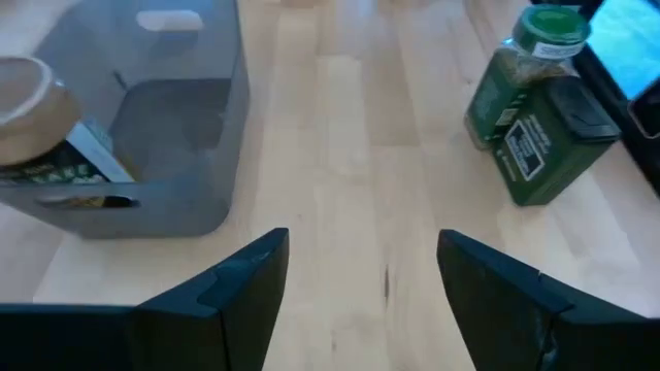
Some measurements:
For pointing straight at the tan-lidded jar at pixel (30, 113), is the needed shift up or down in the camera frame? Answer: up
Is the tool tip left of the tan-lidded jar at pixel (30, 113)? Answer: no
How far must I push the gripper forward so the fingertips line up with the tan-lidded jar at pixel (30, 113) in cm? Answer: 7.0 centimetres
